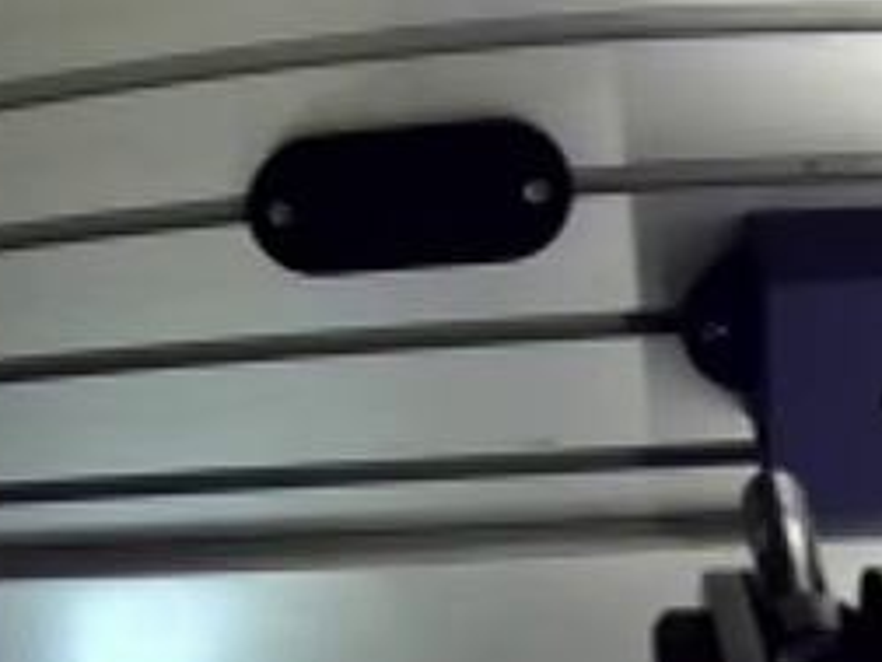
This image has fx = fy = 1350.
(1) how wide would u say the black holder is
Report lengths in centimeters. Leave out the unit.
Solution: 4.5
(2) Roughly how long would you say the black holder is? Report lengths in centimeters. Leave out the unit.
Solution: 10.5
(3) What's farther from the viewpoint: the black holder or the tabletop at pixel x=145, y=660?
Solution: tabletop
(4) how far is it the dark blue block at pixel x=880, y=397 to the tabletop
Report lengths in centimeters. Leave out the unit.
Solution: 29.6
